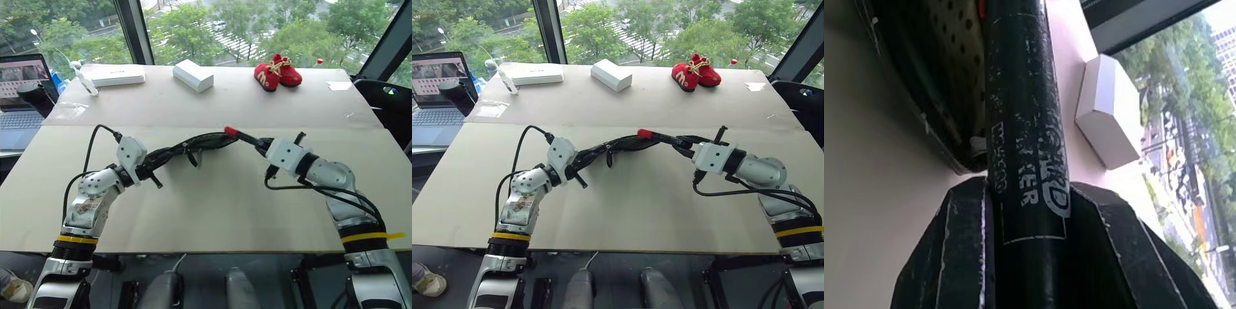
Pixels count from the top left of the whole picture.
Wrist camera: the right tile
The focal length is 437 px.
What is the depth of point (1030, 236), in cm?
7.9
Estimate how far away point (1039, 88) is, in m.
0.100
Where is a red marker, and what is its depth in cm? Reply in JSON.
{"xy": [1023, 140], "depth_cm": 9.1}
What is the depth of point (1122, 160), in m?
0.510
